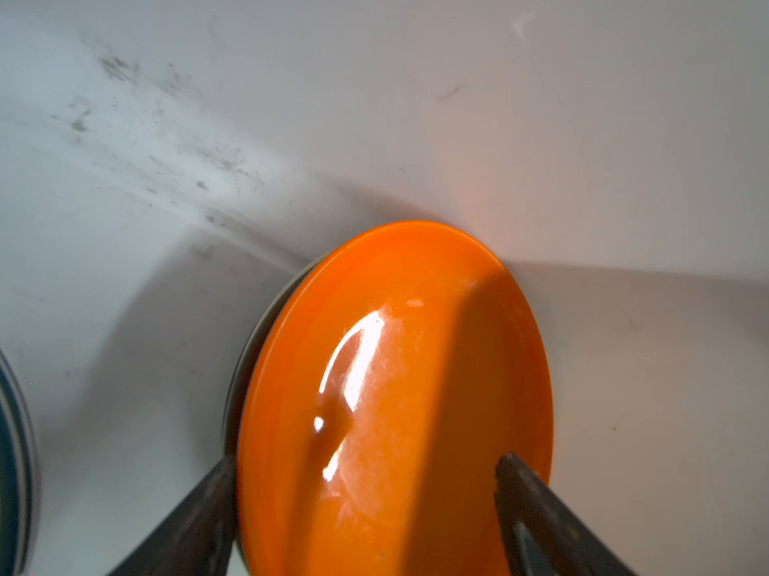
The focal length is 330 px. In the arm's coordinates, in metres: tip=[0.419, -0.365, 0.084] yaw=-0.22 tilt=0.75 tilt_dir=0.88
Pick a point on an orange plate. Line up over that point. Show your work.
Orange plate: at (398, 390)
Spot straight below the gripper: (330, 441)
Offset right in the picture: about 0.029 m
Offset up in the picture: about 0.016 m
Picture right, in the arm's axes = (cos(yaw), sin(yaw)) = (cos(-0.22), sin(-0.22)) = (0.976, -0.218)
Picture up, in the arm's axes = (-sin(yaw), cos(yaw)) = (0.218, 0.976)
Move = offset right * picture right + offset up * picture up = 0.029 * (0.976, -0.218) + 0.016 * (0.218, 0.976) = (0.032, 0.009) m
Goal = tip + move = (0.419, -0.365) + (0.032, 0.009) = (0.451, -0.356) m
Length of the move = sqrt(0.032^2 + 0.009^2) = 0.033 m
Lined up before moving (within 0.02 m)? 0.033 >= 0.02, so no
